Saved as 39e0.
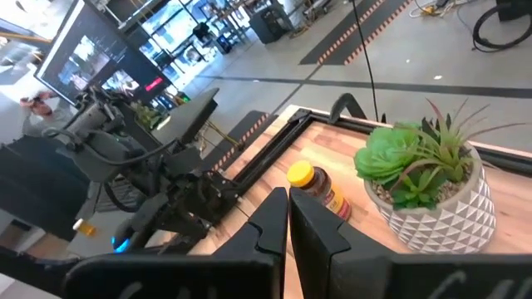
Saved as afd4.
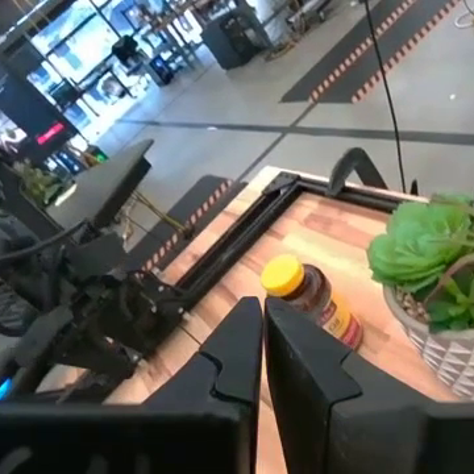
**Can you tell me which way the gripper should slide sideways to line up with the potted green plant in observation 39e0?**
right

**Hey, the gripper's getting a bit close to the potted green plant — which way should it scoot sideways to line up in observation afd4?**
right

